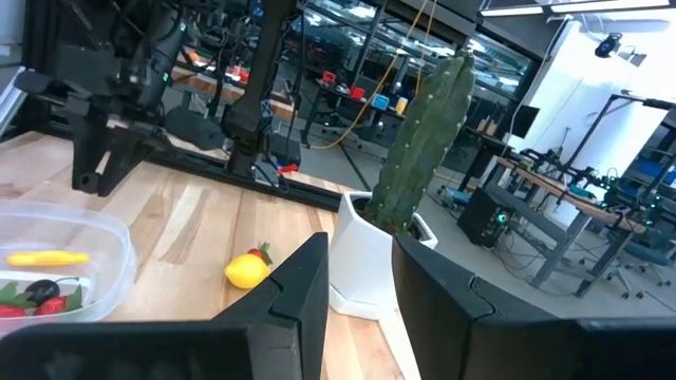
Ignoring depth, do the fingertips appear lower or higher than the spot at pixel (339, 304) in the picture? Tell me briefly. In the picture, the fingertips appear higher than the spot at pixel (339, 304).
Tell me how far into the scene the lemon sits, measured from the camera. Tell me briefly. Looks like 43.2cm.
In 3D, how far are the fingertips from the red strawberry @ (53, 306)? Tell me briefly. It's 32.4cm.
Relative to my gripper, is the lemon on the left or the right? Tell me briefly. Pretty sure it's left.
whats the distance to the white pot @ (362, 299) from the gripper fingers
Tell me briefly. My estimate: 38.6cm.
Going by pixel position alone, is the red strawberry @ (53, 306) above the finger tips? No.
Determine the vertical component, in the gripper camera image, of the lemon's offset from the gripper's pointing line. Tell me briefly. I'd say 19.2cm down.
